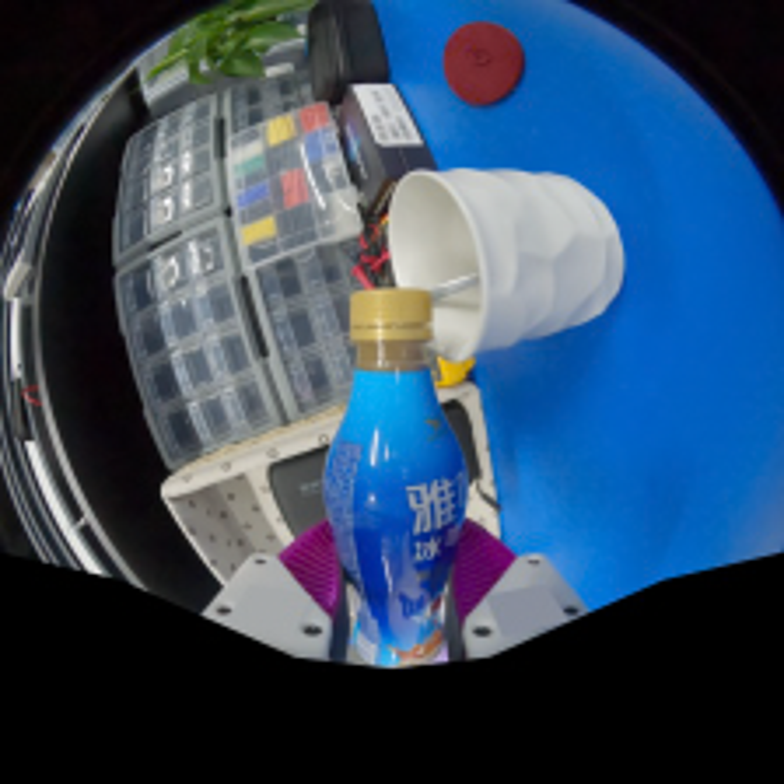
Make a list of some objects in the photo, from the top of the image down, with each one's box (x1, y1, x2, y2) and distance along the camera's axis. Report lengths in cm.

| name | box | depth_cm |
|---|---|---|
| clear plastic organizer box | [228, 102, 360, 273] | 25.1 |
| white cup | [388, 168, 623, 360] | 8.6 |
| clear plastic organizer box | [116, 217, 284, 469] | 30.4 |
| yellow plastic object | [242, 217, 276, 245] | 26.2 |
| clear plastic organizer box | [248, 242, 360, 420] | 33.0 |
| yellow plastic object | [434, 357, 476, 388] | 27.8 |

